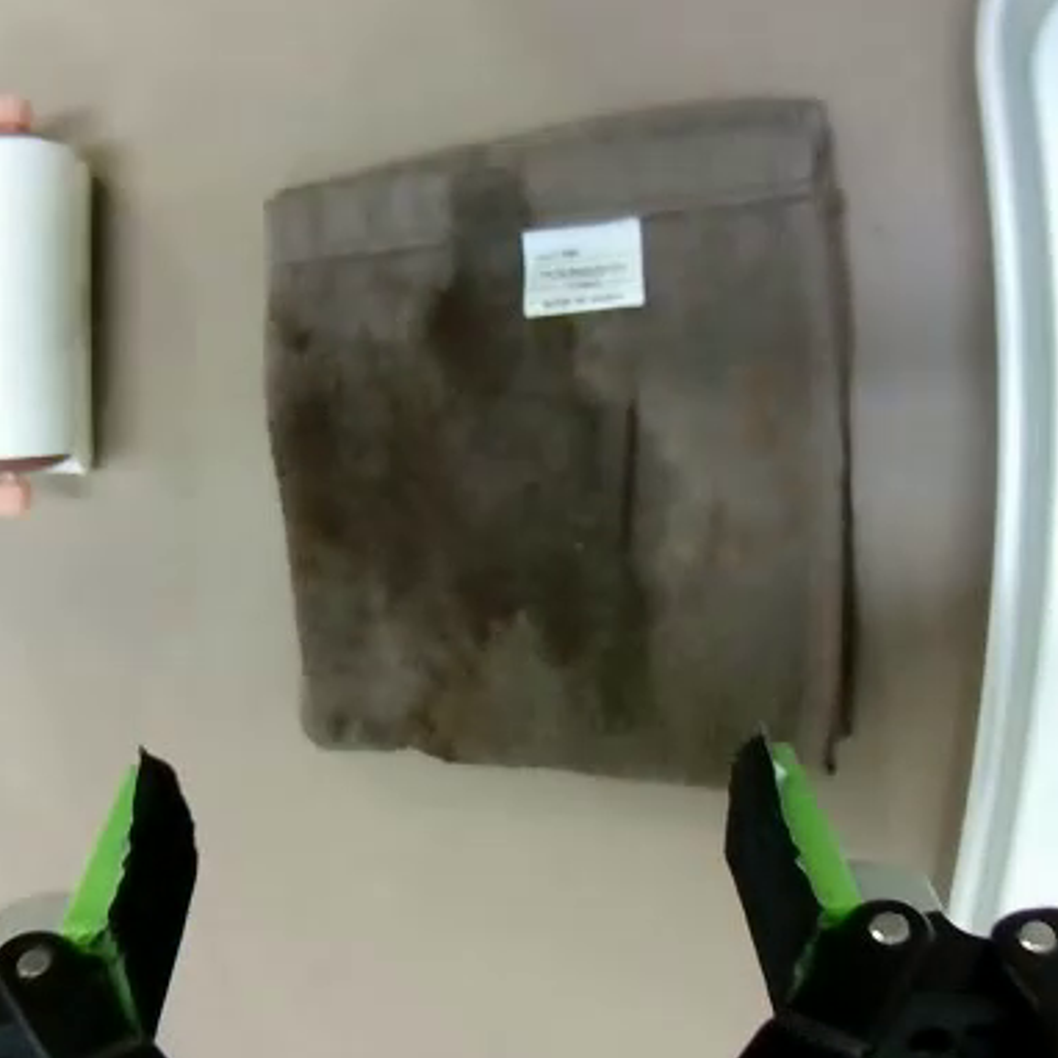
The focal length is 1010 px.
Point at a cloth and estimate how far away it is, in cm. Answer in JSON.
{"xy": [558, 458], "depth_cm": 25.4}
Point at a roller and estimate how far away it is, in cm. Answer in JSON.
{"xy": [9, 300], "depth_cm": 29.1}
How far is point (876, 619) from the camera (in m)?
0.231
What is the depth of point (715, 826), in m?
0.253
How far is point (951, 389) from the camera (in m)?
0.220
